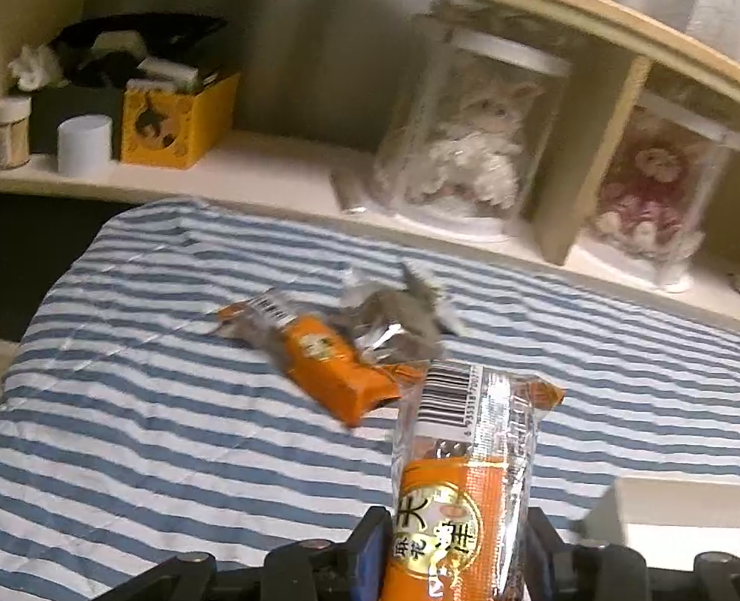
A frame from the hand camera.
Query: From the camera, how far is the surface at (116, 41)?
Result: 59.8 cm from the camera.
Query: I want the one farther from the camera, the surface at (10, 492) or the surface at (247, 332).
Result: I think the surface at (247, 332).
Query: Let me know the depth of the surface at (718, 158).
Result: That's 53.1 cm.
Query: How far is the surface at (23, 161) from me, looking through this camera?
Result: Roughly 58.3 cm from the viewpoint.
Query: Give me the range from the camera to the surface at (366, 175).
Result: I'd estimate 69.6 cm.
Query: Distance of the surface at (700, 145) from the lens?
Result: It's 54.6 cm away.
